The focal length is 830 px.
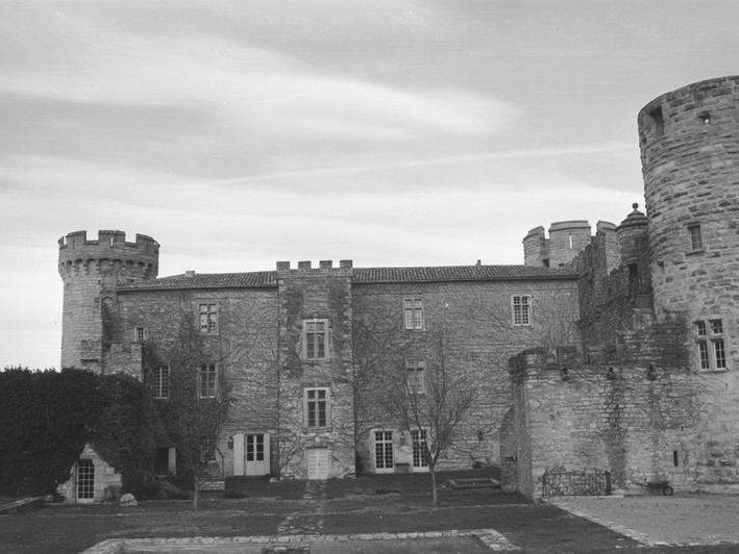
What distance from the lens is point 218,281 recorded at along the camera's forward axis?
3758cm

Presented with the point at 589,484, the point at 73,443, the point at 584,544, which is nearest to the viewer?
the point at 584,544

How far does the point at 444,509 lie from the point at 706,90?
13783 mm

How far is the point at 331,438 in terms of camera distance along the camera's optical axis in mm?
34216

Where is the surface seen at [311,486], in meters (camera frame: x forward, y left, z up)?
(30.44, 2.14, -7.72)

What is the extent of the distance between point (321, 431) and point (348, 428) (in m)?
1.14

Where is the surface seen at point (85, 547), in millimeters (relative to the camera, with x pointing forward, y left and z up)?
(15499, 5282, -5041)

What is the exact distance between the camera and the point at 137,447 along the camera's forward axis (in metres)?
27.3

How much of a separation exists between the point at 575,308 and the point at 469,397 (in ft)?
21.1

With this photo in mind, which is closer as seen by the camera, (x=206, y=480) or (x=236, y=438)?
(x=206, y=480)

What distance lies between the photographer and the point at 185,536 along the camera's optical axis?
16717 millimetres

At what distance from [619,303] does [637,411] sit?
657 centimetres

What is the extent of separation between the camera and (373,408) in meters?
35.8

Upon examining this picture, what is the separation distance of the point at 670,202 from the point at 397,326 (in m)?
15.5

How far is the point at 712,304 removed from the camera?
74.8 feet

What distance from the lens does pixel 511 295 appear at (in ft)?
121

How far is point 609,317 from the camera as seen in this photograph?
2954cm

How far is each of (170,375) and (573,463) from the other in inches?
780

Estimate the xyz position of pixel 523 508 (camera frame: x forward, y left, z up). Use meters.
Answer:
(20.35, -3.81, -5.72)

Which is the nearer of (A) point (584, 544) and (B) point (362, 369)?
(A) point (584, 544)

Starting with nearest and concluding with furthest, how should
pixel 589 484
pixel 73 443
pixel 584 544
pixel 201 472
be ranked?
pixel 584 544, pixel 589 484, pixel 73 443, pixel 201 472

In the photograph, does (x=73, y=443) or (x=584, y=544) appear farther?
(x=73, y=443)

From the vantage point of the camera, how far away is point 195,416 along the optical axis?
34.0m
